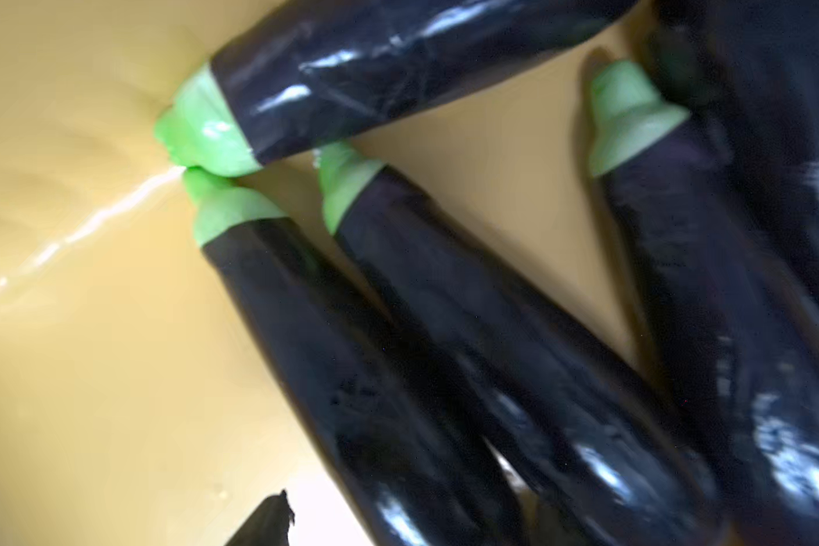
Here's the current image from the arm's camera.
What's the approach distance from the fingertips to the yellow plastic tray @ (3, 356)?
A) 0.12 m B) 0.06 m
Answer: B)
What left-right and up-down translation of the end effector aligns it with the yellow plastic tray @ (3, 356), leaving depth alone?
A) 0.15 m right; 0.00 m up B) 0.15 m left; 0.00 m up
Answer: B)
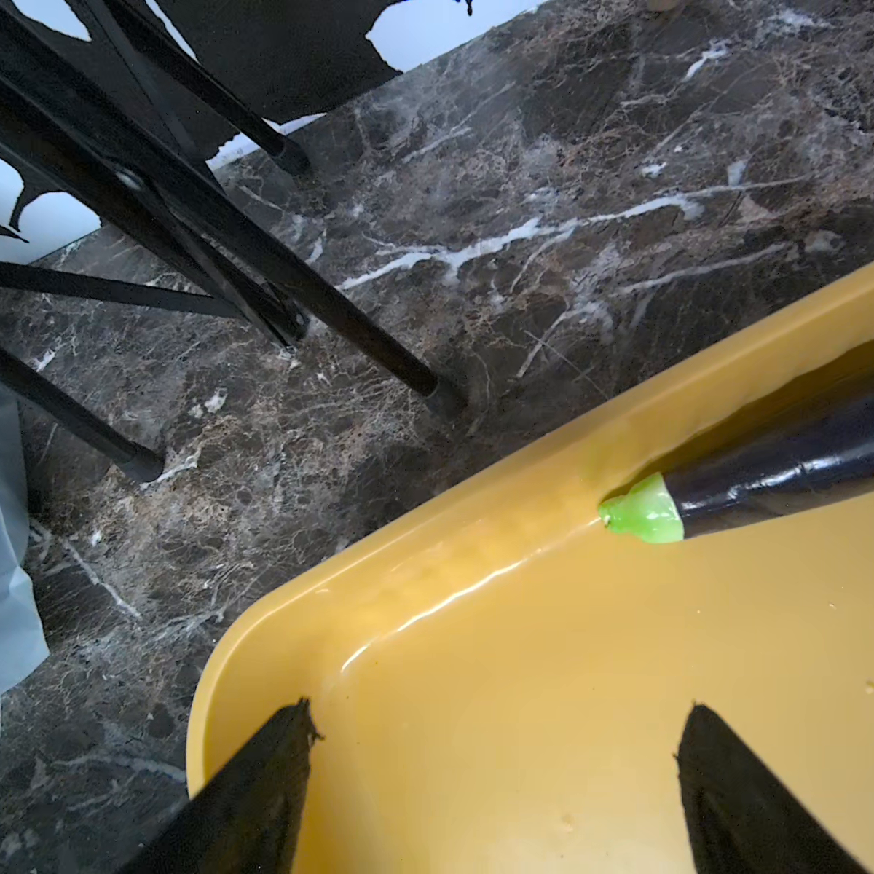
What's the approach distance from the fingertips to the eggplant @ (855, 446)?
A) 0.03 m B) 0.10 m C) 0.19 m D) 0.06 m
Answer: B)
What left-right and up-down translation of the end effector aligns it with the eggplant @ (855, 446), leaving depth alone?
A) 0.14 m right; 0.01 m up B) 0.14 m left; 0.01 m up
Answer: A)
